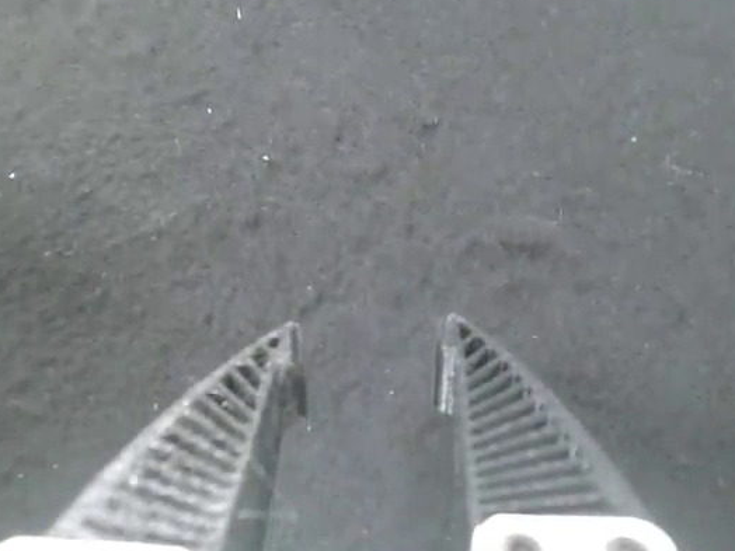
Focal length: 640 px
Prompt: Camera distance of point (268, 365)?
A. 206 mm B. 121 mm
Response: B.

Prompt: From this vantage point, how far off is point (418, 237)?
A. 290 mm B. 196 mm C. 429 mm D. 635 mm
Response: B.

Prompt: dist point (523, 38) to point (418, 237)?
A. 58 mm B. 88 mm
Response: B.

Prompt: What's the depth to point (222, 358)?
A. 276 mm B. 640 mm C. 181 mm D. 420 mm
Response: C.

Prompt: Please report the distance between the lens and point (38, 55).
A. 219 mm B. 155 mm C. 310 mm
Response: A.

